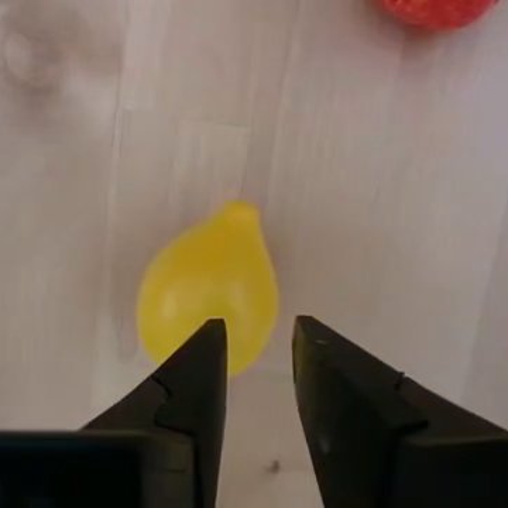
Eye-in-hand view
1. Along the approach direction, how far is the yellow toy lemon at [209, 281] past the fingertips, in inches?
1.0 in
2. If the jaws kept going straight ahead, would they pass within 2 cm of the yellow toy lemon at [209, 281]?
Yes
